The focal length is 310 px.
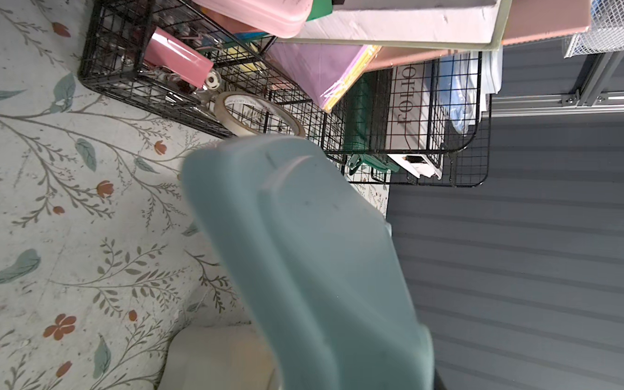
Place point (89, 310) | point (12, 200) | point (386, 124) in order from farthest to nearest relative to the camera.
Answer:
point (386, 124) → point (89, 310) → point (12, 200)

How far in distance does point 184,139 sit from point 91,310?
146 millimetres

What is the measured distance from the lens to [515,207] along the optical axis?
2.313 feet

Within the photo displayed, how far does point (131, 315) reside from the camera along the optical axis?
289 mm

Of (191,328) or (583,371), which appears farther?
(583,371)

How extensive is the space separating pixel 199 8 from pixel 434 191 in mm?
722

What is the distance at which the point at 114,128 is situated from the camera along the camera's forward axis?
0.266 m

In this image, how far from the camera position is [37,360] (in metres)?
0.242

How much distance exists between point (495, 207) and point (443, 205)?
0.128m

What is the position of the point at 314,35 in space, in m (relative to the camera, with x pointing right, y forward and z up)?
(0.004, 0.286, 0.137)

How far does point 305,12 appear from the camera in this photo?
224 mm

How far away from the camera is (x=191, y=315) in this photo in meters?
0.336

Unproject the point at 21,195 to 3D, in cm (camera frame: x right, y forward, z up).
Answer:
(-17.9, 22.8, 0.0)

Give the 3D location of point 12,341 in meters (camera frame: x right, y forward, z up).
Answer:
(-0.184, 0.231, -0.085)

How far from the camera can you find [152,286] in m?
0.302

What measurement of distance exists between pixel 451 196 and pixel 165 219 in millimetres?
698

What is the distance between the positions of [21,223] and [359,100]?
0.299 metres

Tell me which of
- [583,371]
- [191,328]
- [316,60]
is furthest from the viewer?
[583,371]

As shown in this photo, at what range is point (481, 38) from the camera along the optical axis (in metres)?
0.207

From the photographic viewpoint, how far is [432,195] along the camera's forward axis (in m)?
0.815

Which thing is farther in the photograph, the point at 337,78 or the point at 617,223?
the point at 617,223

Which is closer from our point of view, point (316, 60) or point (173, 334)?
point (316, 60)

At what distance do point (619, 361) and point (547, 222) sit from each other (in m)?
0.289
